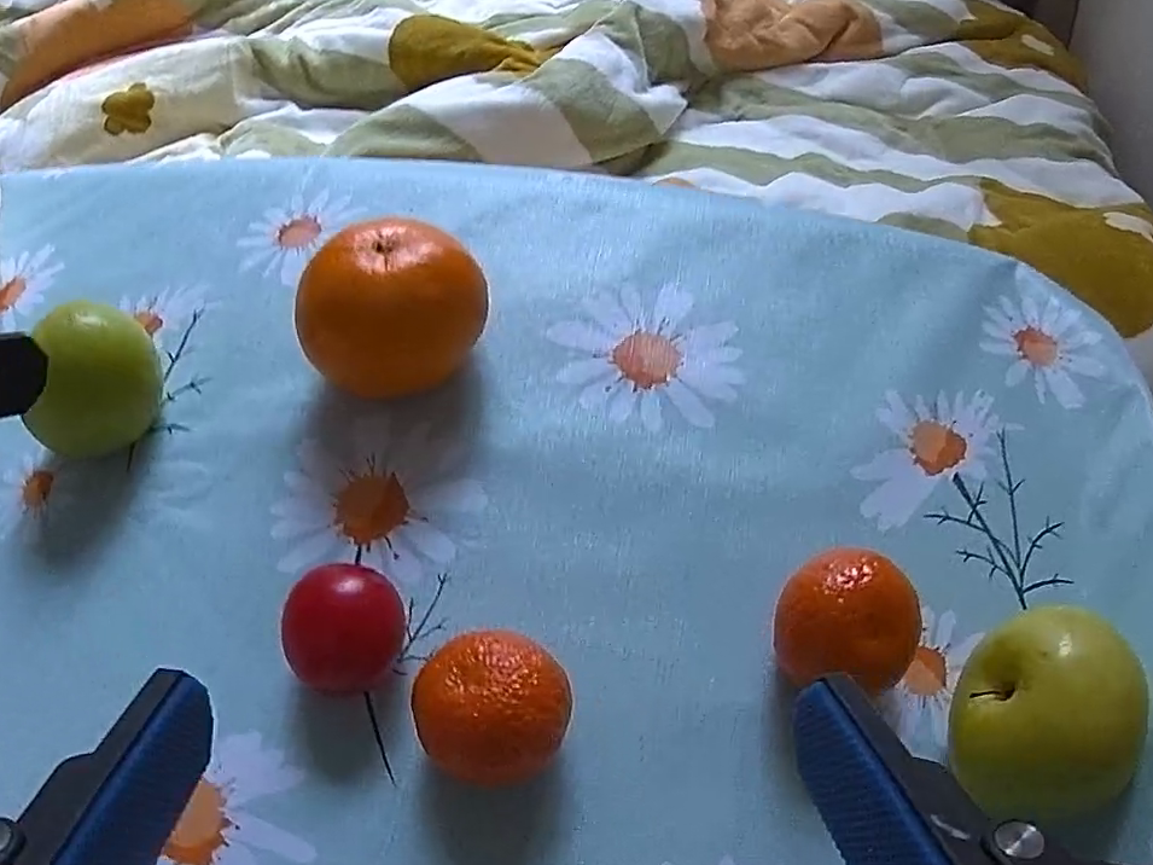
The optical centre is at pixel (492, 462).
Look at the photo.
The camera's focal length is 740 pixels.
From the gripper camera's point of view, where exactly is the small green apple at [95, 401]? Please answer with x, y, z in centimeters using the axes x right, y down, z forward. (-12.5, -2.4, 20.7)
